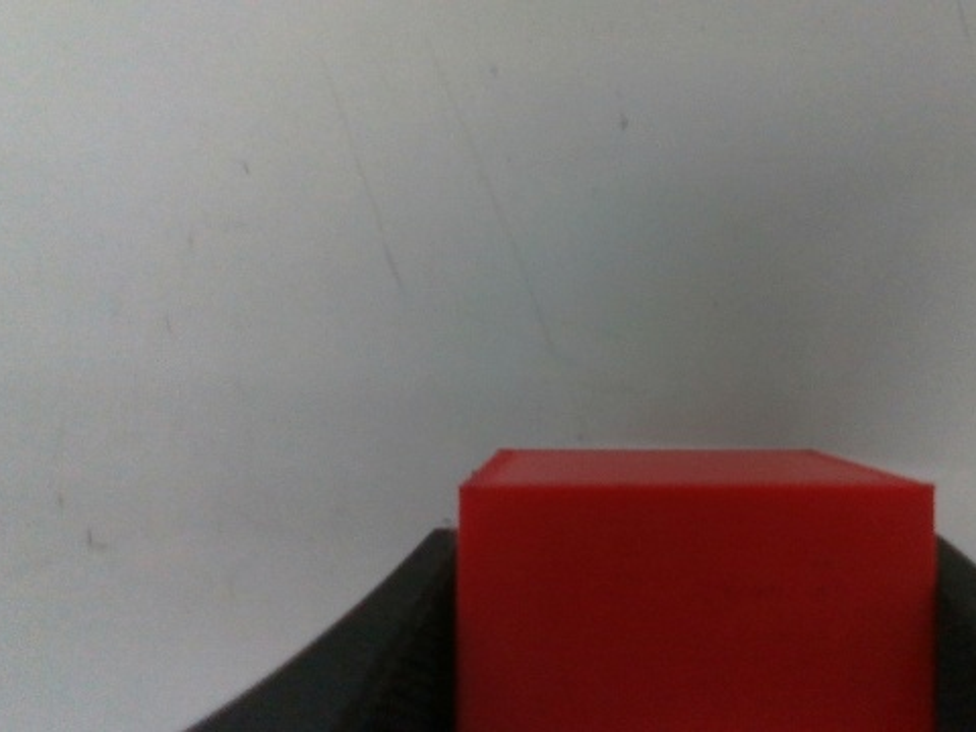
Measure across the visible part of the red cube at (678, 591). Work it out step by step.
True span ≈ 5.3 cm
Edge pixels: (458, 591), (934, 591)
Span in pixels = 934 − 458 = 476 px
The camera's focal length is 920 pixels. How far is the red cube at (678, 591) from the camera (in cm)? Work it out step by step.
Distance = focal length × true span ÷ span in pixels = 920 × 5.3 ÷ 476 = 10.2 cm
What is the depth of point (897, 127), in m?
0.186
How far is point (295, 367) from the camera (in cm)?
18.7
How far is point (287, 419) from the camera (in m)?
0.186
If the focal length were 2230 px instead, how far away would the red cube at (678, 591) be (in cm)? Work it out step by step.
Distance = focal length × true span ÷ span in pixels = 2230 × 5.3 ÷ 476 = 24.8 cm
